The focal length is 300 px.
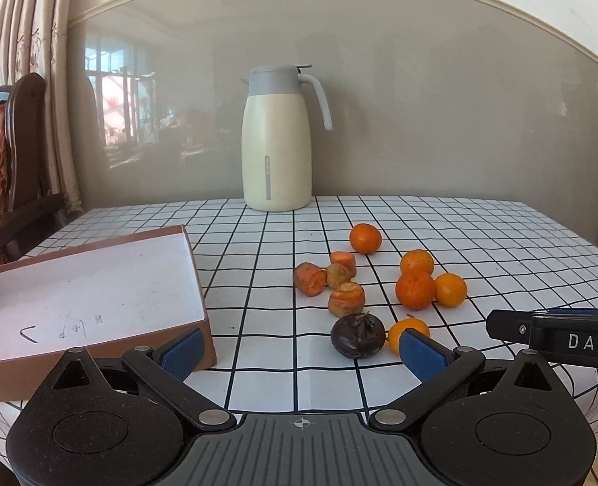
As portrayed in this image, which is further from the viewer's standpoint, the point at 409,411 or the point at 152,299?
the point at 152,299

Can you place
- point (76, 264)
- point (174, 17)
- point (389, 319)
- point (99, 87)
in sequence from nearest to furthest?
point (389, 319) → point (76, 264) → point (174, 17) → point (99, 87)

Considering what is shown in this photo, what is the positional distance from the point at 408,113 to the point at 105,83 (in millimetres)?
733

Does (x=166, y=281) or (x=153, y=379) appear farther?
(x=166, y=281)

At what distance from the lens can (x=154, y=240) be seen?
354 mm

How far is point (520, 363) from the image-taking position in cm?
7.0

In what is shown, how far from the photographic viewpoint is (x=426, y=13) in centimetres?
50.4

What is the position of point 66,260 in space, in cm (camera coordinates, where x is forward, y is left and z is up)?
(30.9, 30.5, -1.9)

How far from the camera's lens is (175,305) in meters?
0.282

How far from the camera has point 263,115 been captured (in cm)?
48.8

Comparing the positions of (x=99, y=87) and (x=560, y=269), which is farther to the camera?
(x=99, y=87)

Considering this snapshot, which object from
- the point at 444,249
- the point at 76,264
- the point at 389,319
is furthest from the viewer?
the point at 444,249

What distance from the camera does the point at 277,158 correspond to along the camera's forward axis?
1.674ft

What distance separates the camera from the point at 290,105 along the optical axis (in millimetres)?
489

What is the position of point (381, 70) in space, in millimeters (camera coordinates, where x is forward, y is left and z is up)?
(569, -179, 381)

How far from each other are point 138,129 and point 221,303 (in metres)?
0.551

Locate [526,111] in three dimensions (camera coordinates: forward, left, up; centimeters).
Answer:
(58.1, -60.8, 36.5)

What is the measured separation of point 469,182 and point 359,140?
30.4 centimetres

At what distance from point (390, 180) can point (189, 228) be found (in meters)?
0.447

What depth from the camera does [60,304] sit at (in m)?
0.269

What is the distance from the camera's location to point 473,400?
5.8 centimetres

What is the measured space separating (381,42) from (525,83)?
0.421m

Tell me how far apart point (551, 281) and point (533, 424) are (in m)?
0.389
